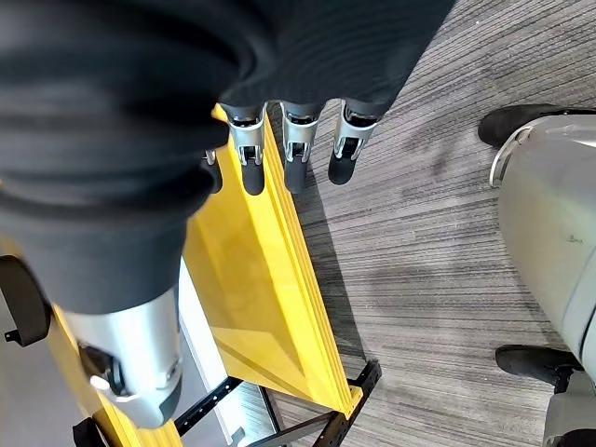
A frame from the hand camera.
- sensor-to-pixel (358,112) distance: 4.4 inches
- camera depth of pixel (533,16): 16.8 inches
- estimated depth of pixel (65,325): 15.7 inches
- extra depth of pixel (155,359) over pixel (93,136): 1.4 inches
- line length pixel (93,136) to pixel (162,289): 1.5 inches
